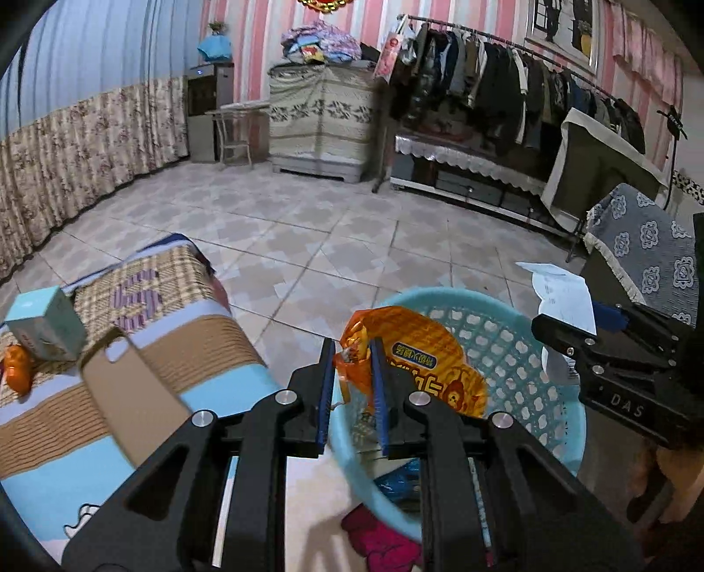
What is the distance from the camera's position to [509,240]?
155.1 cm

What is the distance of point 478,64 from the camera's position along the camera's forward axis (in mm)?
1131

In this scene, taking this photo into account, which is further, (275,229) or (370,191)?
(370,191)

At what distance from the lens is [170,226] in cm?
126.7

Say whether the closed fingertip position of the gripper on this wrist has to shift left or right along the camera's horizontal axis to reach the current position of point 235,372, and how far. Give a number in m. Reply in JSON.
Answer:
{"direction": "left", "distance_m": 0.096}

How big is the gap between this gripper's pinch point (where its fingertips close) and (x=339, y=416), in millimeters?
64

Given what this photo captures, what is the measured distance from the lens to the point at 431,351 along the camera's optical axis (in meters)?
0.14

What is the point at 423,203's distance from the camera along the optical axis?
1786mm

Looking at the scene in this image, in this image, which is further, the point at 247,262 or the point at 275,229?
the point at 275,229

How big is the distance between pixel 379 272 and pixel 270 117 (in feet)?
5.00

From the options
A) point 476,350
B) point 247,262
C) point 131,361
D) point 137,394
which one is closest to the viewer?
point 137,394

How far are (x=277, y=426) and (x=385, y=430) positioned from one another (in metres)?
0.03

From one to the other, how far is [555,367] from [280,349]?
753mm

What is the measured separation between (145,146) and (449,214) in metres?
2.70

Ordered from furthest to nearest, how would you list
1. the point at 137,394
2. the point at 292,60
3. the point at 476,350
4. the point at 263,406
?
the point at 292,60
the point at 476,350
the point at 137,394
the point at 263,406

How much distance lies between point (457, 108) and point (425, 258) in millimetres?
1130

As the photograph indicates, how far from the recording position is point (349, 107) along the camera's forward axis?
156.6 centimetres

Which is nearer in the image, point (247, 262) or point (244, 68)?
point (247, 262)

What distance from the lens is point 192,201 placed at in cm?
152.0

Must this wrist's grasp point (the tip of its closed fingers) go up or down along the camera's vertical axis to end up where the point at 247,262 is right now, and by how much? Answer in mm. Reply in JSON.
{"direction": "up", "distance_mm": 108}

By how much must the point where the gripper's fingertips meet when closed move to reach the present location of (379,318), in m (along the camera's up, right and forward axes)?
(0.016, 0.014, 0.002)

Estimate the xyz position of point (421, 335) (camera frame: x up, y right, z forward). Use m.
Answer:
(-0.031, 0.039, 0.145)

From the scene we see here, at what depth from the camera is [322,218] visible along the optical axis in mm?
1450

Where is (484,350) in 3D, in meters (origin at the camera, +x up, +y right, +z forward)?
(-0.086, 0.162, 0.296)

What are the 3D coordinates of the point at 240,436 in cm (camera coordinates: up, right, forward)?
(-4.3, -3.1, 6.2)

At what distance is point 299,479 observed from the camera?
0.14m

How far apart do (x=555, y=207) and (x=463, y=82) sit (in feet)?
3.38
